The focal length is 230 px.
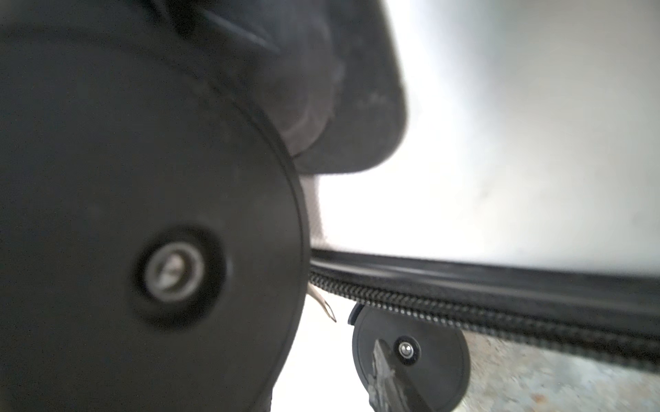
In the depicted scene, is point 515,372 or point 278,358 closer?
point 278,358

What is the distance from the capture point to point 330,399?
169mm

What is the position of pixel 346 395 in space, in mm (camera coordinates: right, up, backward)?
(20, -116, -164)

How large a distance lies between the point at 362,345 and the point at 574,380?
0.110 metres

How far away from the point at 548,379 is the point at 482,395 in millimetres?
32

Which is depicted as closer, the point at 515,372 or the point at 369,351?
the point at 515,372

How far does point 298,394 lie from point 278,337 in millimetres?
150

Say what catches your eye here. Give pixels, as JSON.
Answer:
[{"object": "zipper band", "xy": [500, 303]}]

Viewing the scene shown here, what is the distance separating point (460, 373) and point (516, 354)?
0.102 feet

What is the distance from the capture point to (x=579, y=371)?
0.379ft

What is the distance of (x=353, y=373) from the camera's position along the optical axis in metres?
0.168

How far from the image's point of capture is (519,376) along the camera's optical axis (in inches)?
4.90

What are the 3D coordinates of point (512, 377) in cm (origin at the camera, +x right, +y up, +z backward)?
(10.7, -8.0, -12.6)

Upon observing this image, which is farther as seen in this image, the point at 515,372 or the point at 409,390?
the point at 515,372

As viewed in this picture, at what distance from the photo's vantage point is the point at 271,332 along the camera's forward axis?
0.063m

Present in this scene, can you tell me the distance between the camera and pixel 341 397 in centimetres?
16.5

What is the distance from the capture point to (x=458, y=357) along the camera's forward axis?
13.8cm

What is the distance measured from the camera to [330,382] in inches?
6.81
